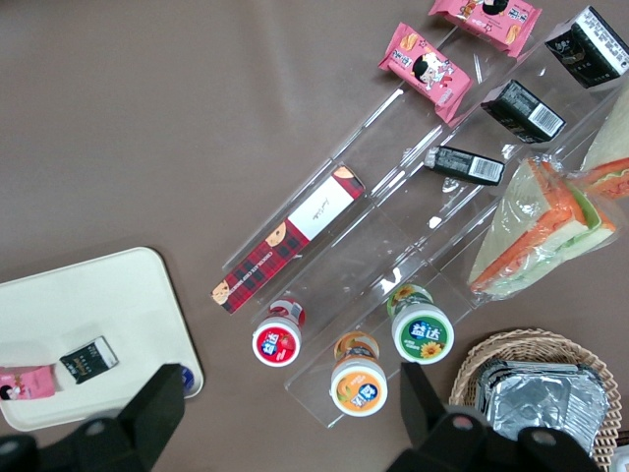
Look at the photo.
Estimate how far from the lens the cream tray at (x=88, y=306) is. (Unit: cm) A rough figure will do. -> Depth: 62 cm.
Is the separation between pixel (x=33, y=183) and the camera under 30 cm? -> No.
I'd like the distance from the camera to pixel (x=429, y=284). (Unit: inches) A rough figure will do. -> Approximately 22 in.
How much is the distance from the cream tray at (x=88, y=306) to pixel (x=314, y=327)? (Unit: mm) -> It comes to 377 mm.
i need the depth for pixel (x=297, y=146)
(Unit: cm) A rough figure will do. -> Depth: 55 cm.
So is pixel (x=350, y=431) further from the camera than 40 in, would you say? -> No.
